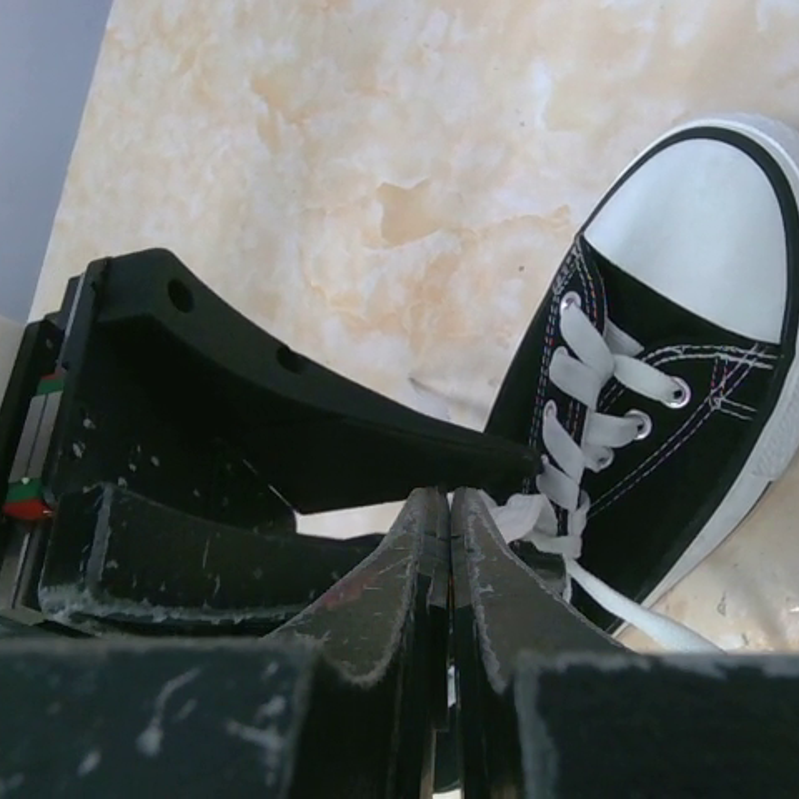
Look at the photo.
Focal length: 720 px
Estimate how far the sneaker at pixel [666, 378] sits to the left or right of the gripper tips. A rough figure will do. The left-right offset of the sneaker at pixel [666, 378] with respect to the end effector is 6 centimeters right.
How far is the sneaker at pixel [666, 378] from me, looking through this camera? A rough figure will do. The range from the camera to the sneaker at pixel [666, 378] is 21 centimeters.
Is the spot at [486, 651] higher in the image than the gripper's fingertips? No.
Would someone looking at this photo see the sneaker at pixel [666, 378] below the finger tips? No.
